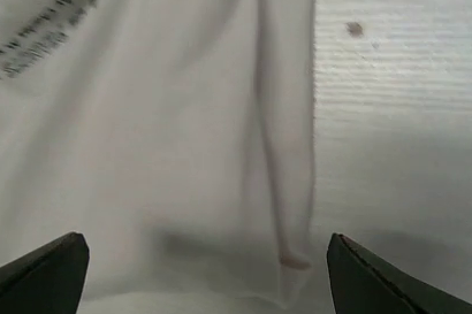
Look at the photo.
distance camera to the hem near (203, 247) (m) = 0.23
